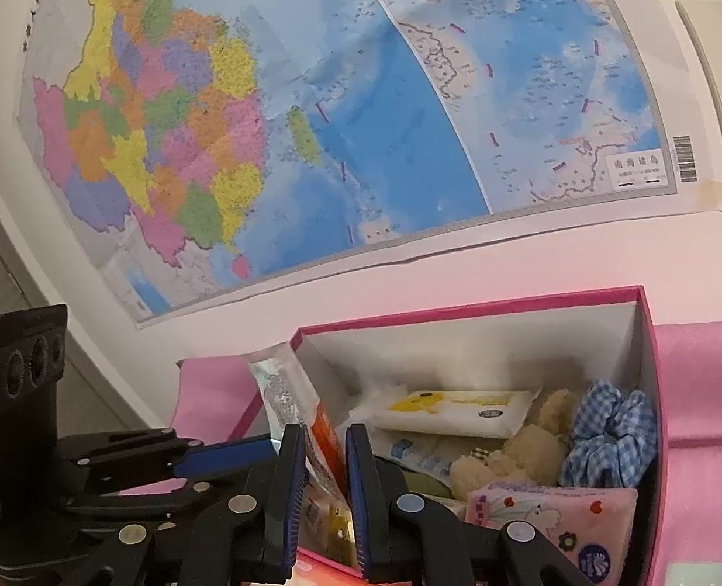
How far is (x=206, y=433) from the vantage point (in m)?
0.46

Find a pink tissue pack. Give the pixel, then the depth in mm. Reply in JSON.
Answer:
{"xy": [552, 522], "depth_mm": 99}

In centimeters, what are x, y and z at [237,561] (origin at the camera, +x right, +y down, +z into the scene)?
(-2.5, 5.6, 5.7)

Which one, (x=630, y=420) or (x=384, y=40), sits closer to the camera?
(x=630, y=420)

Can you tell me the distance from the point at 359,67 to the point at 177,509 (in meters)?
0.26

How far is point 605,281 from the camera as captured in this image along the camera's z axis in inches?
8.22

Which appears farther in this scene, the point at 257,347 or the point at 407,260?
the point at 257,347

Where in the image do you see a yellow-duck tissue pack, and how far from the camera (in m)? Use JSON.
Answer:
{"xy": [459, 408], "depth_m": 0.234}

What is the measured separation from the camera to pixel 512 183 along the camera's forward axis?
0.681 ft

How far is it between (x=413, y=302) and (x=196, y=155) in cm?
25.0

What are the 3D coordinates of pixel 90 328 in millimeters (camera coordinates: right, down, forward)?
(-952, 95, 1014)

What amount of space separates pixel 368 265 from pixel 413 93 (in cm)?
14.9

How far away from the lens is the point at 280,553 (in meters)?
0.06

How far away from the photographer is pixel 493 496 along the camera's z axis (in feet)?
0.40

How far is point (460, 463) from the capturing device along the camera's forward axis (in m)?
0.17

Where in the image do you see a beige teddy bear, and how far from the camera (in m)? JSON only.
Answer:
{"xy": [529, 451], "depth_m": 0.173}

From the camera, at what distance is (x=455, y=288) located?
0.912ft

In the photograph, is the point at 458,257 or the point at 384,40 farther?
the point at 458,257

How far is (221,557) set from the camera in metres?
0.05

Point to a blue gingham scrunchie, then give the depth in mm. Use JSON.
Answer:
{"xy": [611, 434], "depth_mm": 157}

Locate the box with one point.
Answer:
(646, 352)

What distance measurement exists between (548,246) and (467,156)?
7.9 centimetres
